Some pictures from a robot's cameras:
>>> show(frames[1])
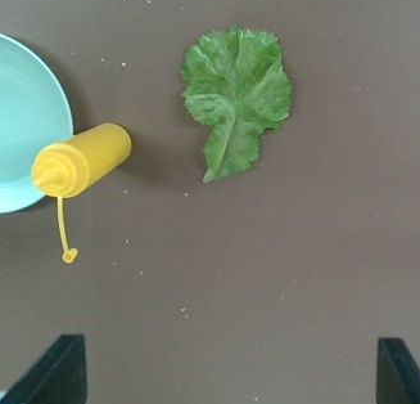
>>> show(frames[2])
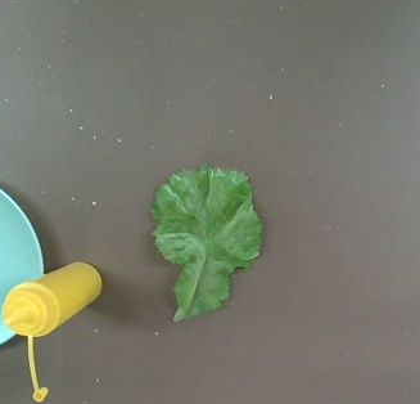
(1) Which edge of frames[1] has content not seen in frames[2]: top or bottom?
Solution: bottom
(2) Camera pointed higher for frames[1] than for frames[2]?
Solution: no
